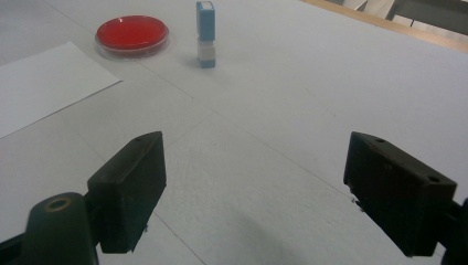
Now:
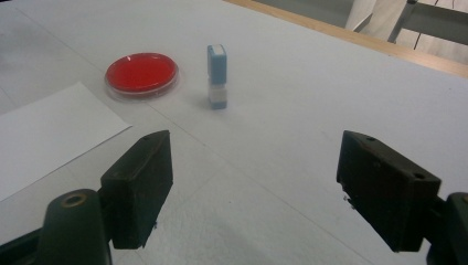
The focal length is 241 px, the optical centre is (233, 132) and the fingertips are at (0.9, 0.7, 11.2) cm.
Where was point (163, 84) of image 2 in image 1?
[154, 44]
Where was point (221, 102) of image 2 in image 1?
[210, 60]
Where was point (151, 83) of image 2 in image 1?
[142, 42]
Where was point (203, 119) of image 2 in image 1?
[192, 76]
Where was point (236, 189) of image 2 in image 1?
[222, 134]
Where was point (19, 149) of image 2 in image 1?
[10, 99]
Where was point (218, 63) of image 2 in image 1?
[207, 19]
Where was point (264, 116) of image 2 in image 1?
[252, 74]
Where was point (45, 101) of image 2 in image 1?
[36, 57]
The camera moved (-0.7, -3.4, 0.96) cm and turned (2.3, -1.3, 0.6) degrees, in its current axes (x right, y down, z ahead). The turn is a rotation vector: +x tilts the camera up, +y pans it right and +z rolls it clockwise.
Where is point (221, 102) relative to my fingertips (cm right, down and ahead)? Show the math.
Same point in image 1: (210, 60)
Lens distortion: small
Without the rotation = (210, 60) rotated by (-2.3, 1.3, -0.6) degrees = (215, 71)
Parallax in y = 71 - 102 = -31 px
Pixels from centre = 71 - 132 = -61 px
Depth = (focal length · move down - pixels from centre · move ahead) / parallax = (241 · (-3.4) - (-61) · 0.96) / (-31) = (-819.4 - (-58.56)) / (-31) = -760.84 / (-31) = 24.5 cm
Right of the camera = (x - centre x) · depth / focal length = (221 - 233) · 24.5 / 241 = -1.2 cm
Down from the camera = (y - centre y) · depth / focal length = (102 - 132) · 24.5 / 241 = -3.0 cm
Offset = (right, down, depth) - fingertips = (-1.2, -3.0, 24.5) - (0.9, 0.7, 11.2) = (-2.1, -3.7, 13.3) cm
If I closed now, would that point be between the fingertips? no
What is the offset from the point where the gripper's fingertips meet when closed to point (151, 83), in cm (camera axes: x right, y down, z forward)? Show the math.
Same point in image 1: (142, 42)
Lens distortion: small
Without the rotation = (142, 42) rotated by (-2.3, 1.3, -0.6) degrees = (149, 54)
Parallax in y = 54 - 83 = -29 px
Pixels from centre = 54 - 132 = -78 px
Depth = (focal length · move down - pixels from centre · move ahead) / parallax = (241 · (-3.4) - (-78) · 0.96) / (-29) = (-819.4 - (-74.88)) / (-29) = -744.52 / (-29) = 25.7 cm
Right of the camera = (x - centre x) · depth / focal length = (151 - 233) · 25.7 / 241 = -8.7 cm
Down from the camera = (y - centre y) · depth / focal length = (83 - 132) · 25.7 / 241 = -5.2 cm
Offset = (right, down, depth) - fingertips = (-8.7, -5.2, 25.7) - (0.9, 0.7, 11.2) = (-9.6, -5.9, 14.5) cm
If I closed now, would that point be between the fingertips? no
